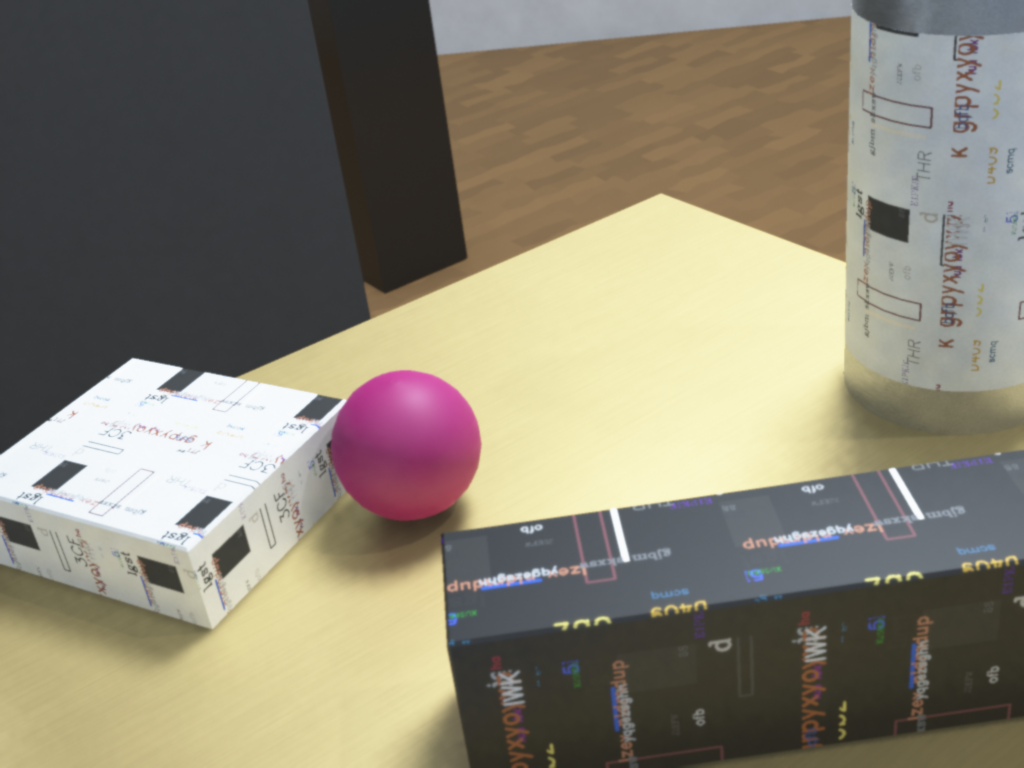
please estimate depth for the spot at 767,742
Measure in inches. A rough figure will do. Its depth is about 11 inches.
What's the z-distance of the ball at pixel 406,445 from the camera? Measure in inches. A rough figure will do. 13 inches, roughly.
Which sits closer to the camera, the box at pixel 169,488 or the spot at 362,160, in this frame? Looks like the box at pixel 169,488.
How distant is the ball at pixel 406,445 from the box at pixel 169,488? Measure in inches. A rough figure will do. Looks like 3 inches.
